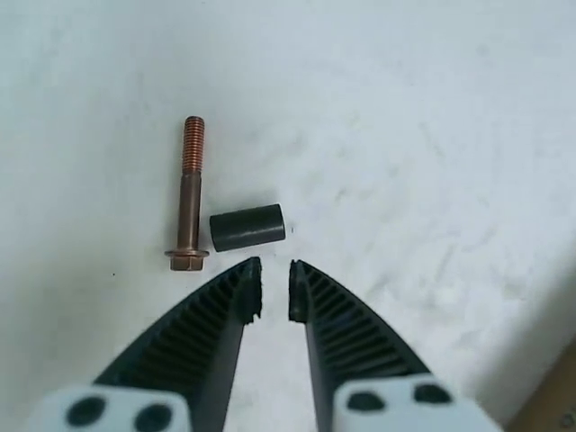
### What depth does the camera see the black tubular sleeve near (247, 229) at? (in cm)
19.0 cm

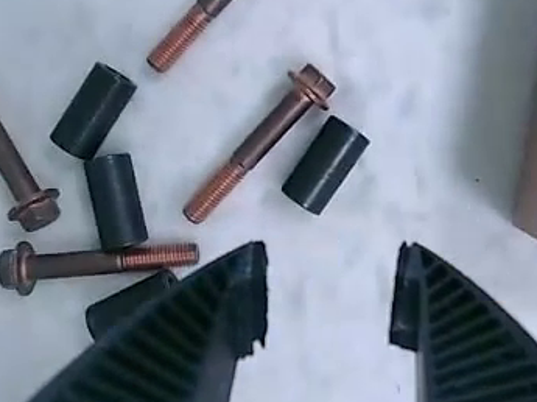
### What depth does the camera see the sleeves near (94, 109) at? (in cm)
26.2 cm

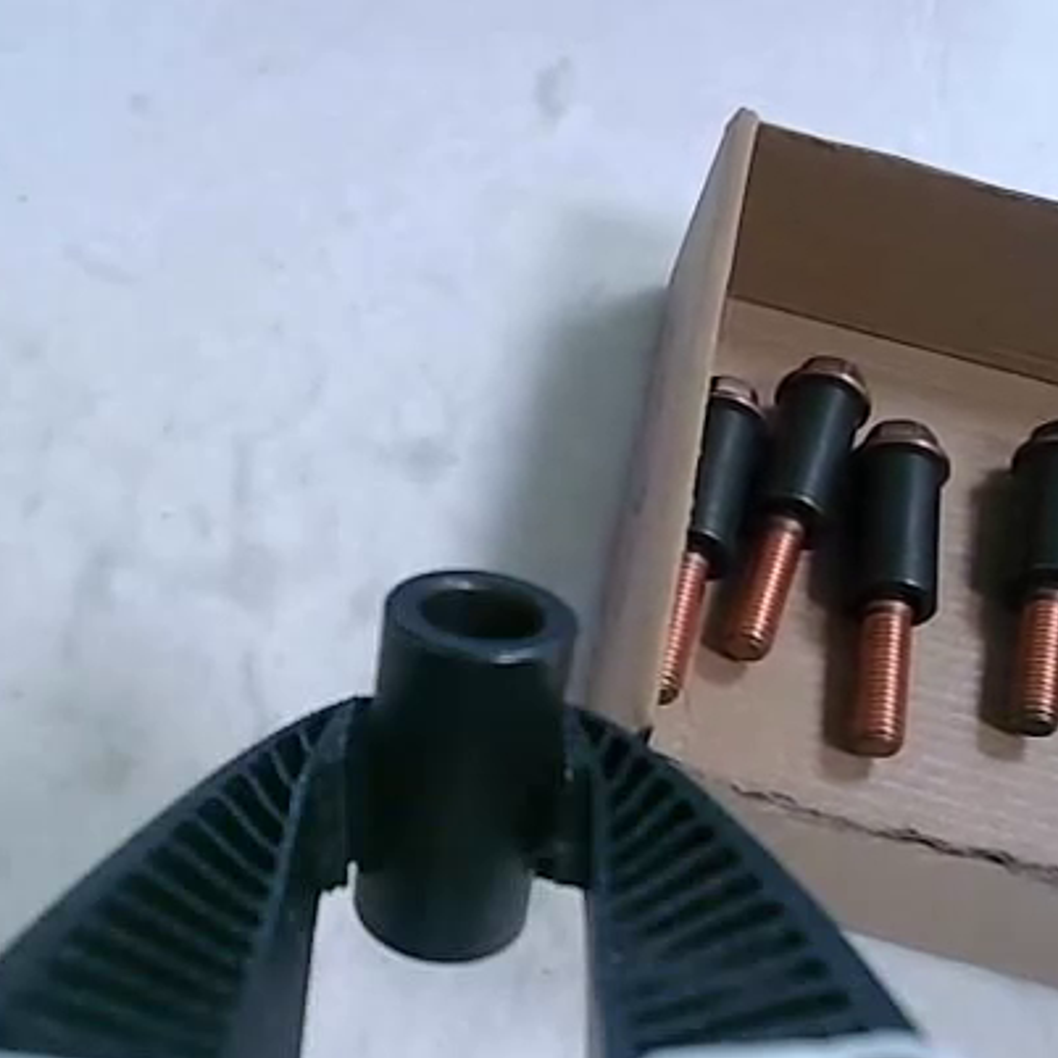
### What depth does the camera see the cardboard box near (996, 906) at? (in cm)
18.3 cm

